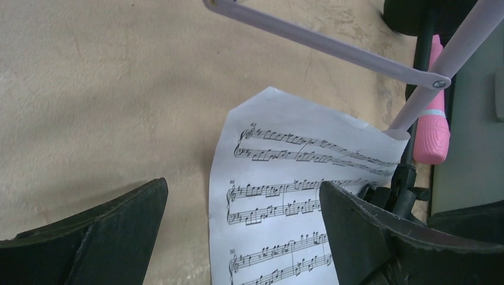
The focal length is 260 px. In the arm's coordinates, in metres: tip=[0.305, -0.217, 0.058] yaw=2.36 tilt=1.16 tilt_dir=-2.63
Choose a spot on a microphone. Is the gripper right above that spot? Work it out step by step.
Microphone: pixel (432, 130)
Spot straight below the gripper: (210, 189)
Gap right in the picture ≈ 0.295 m
Gap up in the picture ≈ 0.086 m
Picture right, in the arm's axes = (cos(yaw), sin(yaw)) = (cos(2.36), sin(2.36)) = (-0.710, 0.704)
Picture up, in the arm's axes = (-sin(yaw), cos(yaw)) = (-0.704, -0.710)
Move = gap right × picture right + gap up × picture up = 0.295 × (-0.710, 0.704) + 0.086 × (-0.704, -0.710) = (-0.270, 0.147) m
Target = tip + move = (0.305, -0.217) + (-0.270, 0.147) = (0.035, -0.070) m
Distance to move = √((-0.270)² + 0.147²) = 0.307 m
Lined up (within 0.02 m)? 0.307 ≥ 0.02, so no
